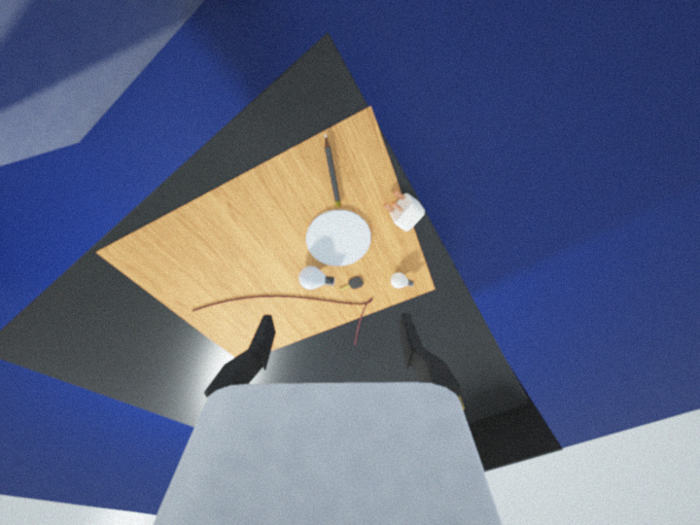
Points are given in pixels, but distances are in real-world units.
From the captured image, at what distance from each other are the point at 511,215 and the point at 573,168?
0.279m

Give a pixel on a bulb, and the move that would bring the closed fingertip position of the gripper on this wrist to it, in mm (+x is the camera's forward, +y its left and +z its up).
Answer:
[314,278], offset (255, 48, 11)

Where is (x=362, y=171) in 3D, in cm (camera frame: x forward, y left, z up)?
(35.1, -1.6, 12.2)

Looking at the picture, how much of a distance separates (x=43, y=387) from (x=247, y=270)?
2.266m

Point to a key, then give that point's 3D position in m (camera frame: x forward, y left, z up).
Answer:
(353, 283), at (0.463, -0.006, -0.037)

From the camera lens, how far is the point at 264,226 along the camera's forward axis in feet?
1.266

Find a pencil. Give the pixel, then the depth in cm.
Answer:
(332,172), 34.1 cm

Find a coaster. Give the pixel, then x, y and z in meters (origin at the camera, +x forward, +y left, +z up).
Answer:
[338, 237], at (0.404, 0.017, 0.038)

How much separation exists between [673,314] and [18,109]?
3201 mm

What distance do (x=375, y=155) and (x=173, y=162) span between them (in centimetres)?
92.8

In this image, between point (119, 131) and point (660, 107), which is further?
point (660, 107)

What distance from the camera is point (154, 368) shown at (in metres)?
0.562

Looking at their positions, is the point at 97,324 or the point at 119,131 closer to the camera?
the point at 97,324

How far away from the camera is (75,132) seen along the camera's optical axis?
807 mm

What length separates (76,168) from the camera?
92.9cm

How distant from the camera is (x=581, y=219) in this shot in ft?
4.098

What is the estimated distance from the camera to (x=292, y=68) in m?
0.281

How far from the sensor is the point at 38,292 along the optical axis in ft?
4.008

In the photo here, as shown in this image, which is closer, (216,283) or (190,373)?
(216,283)

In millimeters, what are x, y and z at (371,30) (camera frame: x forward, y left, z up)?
(780, -65, 688)

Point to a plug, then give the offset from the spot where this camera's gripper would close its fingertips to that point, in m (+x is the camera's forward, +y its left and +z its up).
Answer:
(405, 211), offset (0.193, -0.082, 0.103)

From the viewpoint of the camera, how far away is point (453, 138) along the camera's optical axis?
38.62 inches
